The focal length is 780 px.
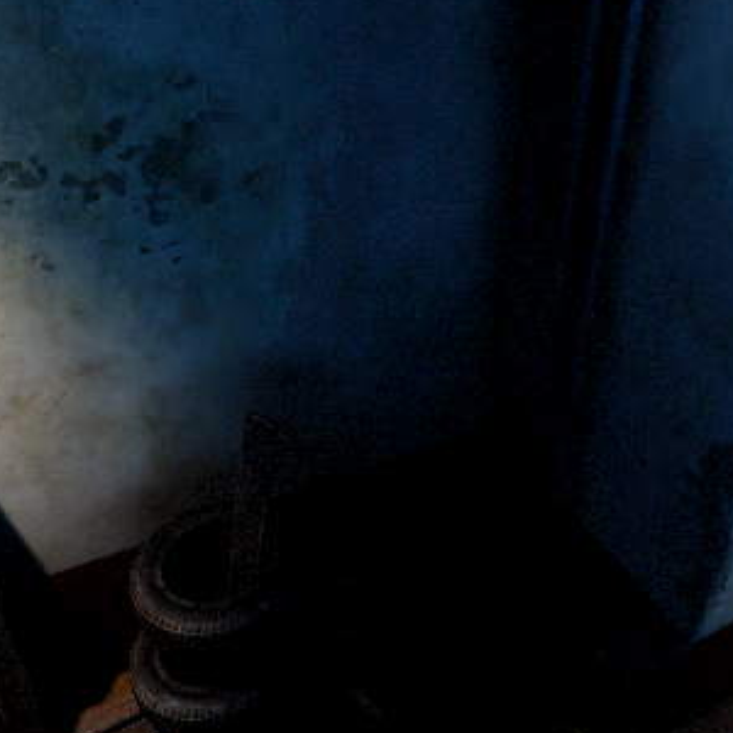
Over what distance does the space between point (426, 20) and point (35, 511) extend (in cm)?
257

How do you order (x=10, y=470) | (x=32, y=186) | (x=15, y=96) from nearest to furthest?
1. (x=15, y=96)
2. (x=32, y=186)
3. (x=10, y=470)

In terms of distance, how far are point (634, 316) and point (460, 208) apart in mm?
956

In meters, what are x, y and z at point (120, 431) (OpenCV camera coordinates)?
(-1.01, 0.27, 3.43)

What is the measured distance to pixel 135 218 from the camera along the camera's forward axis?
2.96 m

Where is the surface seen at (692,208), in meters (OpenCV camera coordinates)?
(1.14, -0.55, 2.59)

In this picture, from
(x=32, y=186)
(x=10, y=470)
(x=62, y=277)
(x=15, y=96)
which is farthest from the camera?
(x=10, y=470)

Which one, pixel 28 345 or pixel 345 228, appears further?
pixel 345 228

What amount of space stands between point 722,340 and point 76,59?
92.0 inches

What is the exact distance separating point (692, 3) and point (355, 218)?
1535 mm

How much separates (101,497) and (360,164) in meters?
1.83

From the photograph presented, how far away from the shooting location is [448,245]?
3.61 metres

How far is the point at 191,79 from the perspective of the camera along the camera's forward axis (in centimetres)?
277

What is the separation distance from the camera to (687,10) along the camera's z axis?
2.39 m

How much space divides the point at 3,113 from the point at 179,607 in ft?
6.01

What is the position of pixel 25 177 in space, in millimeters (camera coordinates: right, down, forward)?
(-1110, -633, 2739)

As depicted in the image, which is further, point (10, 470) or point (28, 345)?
point (10, 470)

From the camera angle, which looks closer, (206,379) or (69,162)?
(69,162)

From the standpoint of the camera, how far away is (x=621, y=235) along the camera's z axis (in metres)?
2.97

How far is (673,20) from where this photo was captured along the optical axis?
2.45 m

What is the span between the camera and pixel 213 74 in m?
2.79

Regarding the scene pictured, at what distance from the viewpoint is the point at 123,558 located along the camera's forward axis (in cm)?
382

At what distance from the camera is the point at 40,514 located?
3.49 meters
